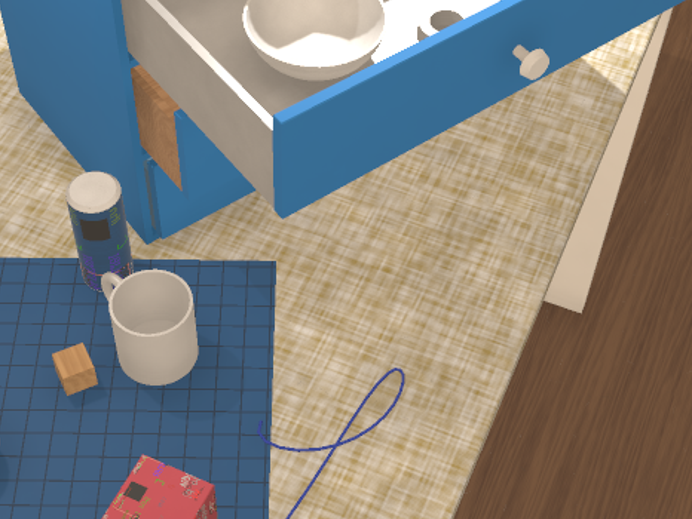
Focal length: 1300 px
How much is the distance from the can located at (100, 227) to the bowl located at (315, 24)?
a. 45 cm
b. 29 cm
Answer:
b
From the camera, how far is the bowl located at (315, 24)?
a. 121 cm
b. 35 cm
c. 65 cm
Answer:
a
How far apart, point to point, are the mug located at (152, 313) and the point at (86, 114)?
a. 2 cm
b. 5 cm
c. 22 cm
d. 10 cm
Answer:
c
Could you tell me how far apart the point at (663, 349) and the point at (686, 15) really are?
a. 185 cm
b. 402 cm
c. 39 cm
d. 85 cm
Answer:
d
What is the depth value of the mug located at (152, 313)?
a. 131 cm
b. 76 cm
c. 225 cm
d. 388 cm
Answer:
a
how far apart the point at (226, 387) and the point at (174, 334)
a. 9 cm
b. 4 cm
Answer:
a
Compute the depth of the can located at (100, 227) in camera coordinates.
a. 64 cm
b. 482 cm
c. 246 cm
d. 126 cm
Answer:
d
